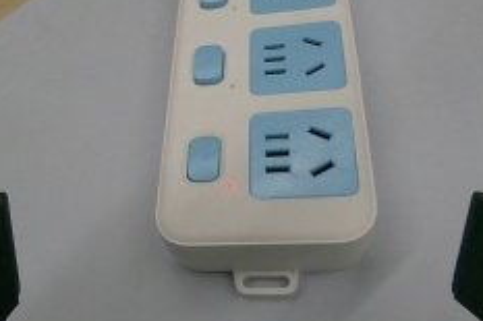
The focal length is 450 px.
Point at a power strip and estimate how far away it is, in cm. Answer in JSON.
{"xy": [268, 201], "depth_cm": 14.4}
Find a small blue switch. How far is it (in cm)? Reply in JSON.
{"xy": [204, 148], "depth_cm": 15.9}
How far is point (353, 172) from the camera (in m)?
0.143
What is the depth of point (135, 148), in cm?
20.1
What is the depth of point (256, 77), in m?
0.168
